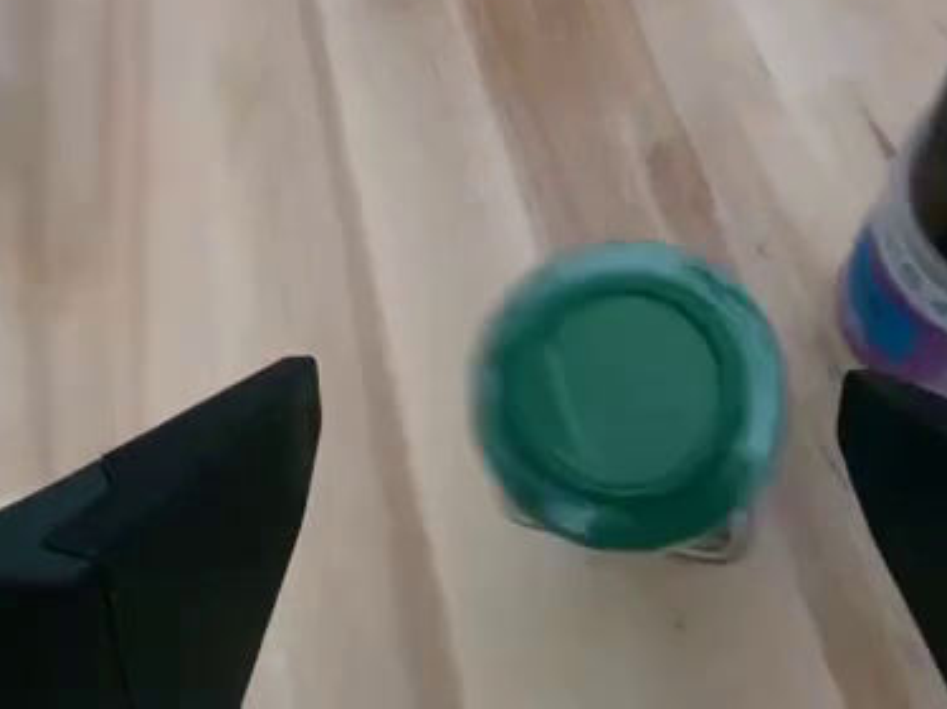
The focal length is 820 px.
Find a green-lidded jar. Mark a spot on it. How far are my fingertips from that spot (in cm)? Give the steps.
Where the fingertips would meet: pixel (585, 397), depth: about 10.9 cm
Green-lidded jar: pixel (631, 378), depth: about 11.7 cm
Forward = object depth - fingertip depth = 11.7 - 10.9 = 0.8 cm
Right of the fingertips: about 0.7 cm
Down from the fingertips: about -0.1 cm
Distance = sqrt(forward^2 + right^2 + down^2) = sqrt(0.8^2 + 0.7^2 + (-0.1)^2) = 1.1 cm
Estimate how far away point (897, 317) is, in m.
0.157
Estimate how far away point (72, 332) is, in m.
0.265
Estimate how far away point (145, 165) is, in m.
0.282
